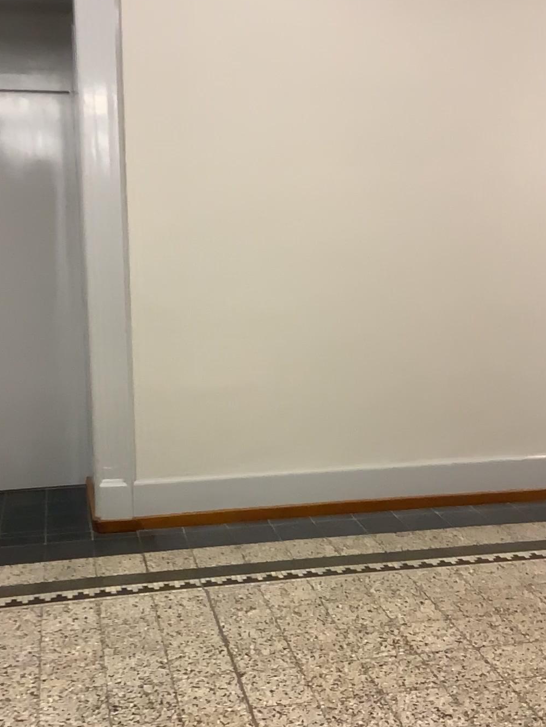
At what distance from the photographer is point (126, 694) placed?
258 centimetres

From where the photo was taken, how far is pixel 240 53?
12.1ft

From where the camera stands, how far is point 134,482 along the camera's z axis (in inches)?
153

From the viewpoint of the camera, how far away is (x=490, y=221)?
161 inches

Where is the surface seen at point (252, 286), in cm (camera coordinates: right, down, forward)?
(-9, -35, 388)

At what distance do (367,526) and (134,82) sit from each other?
85.8 inches

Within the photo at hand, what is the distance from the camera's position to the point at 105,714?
8.11 ft

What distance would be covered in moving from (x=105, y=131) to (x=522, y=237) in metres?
1.99

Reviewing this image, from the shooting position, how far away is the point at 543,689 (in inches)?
104

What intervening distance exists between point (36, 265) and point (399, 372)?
1.85 meters

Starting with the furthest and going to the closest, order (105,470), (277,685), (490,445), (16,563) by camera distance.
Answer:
(490,445) > (105,470) > (16,563) > (277,685)

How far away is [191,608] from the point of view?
3.13 m

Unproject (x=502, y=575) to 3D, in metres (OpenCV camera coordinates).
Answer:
(0.90, 0.84, 3.45)

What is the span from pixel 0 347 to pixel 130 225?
1096 millimetres

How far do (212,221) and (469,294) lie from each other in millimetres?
1281

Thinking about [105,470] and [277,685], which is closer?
[277,685]

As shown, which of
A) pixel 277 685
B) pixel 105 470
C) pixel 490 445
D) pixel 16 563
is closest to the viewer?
pixel 277 685

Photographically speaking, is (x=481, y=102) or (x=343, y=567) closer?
(x=343, y=567)

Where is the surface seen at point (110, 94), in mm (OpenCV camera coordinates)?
(-672, -1111, 3570)

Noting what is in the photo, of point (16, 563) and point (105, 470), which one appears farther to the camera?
point (105, 470)

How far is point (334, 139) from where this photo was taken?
3.85m

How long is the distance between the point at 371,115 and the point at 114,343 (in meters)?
1.52

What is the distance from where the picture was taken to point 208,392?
12.9 ft
